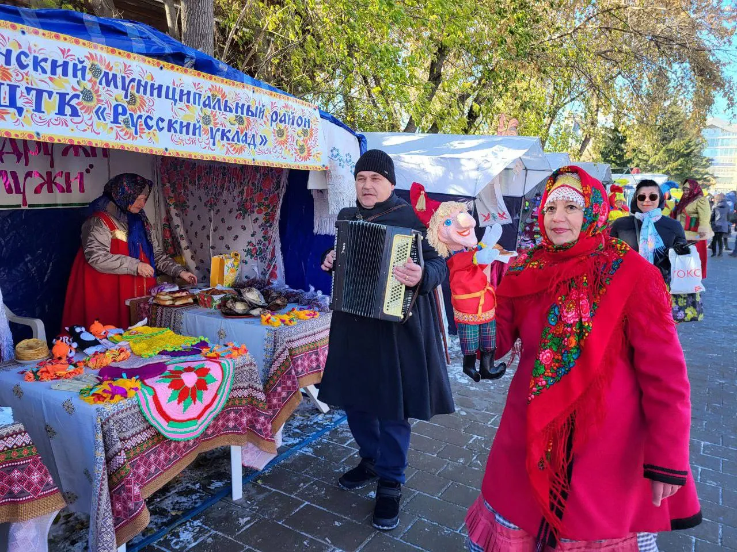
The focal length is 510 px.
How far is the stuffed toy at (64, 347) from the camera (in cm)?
284.8
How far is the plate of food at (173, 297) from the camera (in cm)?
415.2
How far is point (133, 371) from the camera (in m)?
2.736
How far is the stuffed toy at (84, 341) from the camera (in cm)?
310.0
